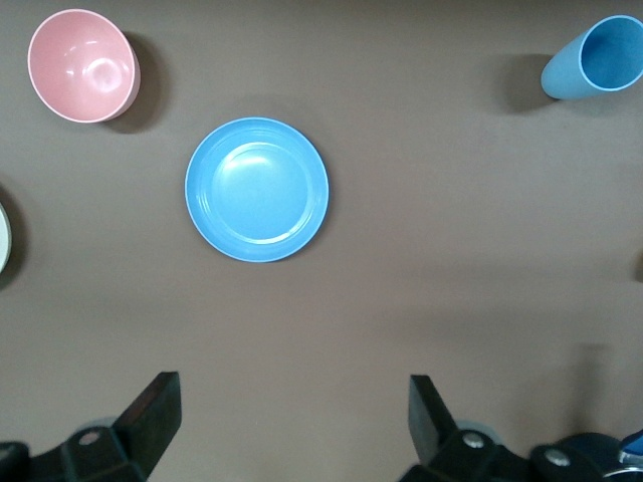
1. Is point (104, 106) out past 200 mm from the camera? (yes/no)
yes
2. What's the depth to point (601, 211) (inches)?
roughly 21.6 in
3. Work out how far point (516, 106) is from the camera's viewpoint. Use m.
roughly 0.530 m
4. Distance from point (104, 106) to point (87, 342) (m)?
roughly 0.357 m
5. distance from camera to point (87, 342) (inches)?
roughly 23.7 in
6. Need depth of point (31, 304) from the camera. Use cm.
roughly 59.4 cm
